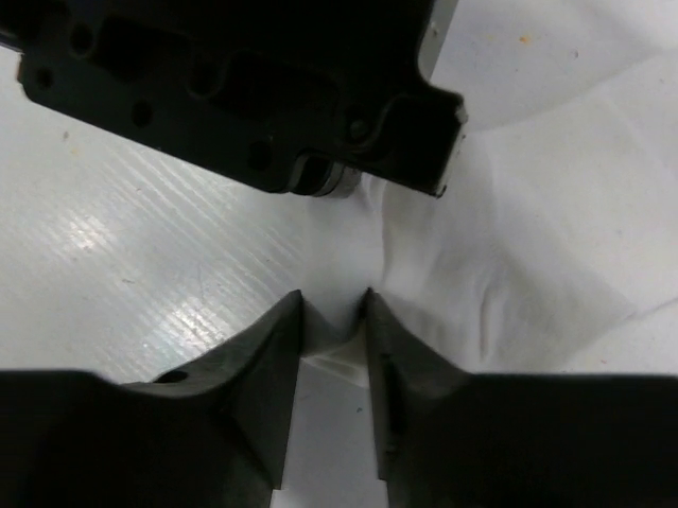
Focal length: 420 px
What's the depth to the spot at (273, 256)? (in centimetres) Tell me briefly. The camera is separated from the spot at (273, 256) by 15.9 centimetres.
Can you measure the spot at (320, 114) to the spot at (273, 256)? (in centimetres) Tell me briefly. The spot at (320, 114) and the spot at (273, 256) sit about 8.9 centimetres from each other.
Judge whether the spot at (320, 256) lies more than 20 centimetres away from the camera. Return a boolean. false
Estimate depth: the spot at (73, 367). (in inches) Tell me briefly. Along the camera's viewing axis, the spot at (73, 367) is 6.1 inches out.
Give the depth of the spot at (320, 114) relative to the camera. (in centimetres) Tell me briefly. Seen from the camera, the spot at (320, 114) lies at a depth of 7.7 centimetres.
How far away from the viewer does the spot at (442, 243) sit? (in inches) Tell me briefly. In this image, the depth of the spot at (442, 243) is roughly 6.3 inches.
